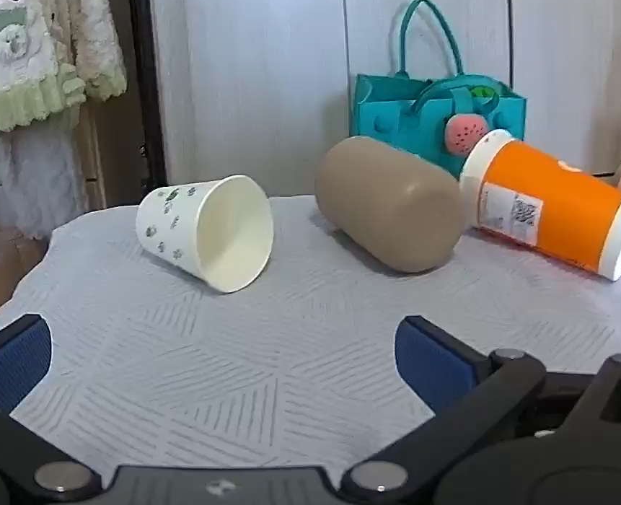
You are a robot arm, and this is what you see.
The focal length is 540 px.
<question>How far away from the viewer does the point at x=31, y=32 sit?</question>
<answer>0.582 metres.</answer>
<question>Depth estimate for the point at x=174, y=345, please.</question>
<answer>Depth: 0.283 metres.</answer>
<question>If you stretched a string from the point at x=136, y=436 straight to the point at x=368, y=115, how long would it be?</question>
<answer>About 0.663 metres, straight-line.</answer>
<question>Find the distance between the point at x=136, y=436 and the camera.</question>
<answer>The point at x=136, y=436 sits about 0.218 metres away.</answer>
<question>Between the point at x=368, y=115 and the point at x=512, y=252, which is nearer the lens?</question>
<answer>The closer one is the point at x=512, y=252.</answer>
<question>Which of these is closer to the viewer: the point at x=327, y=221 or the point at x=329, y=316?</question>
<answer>The point at x=329, y=316 sits closer.</answer>
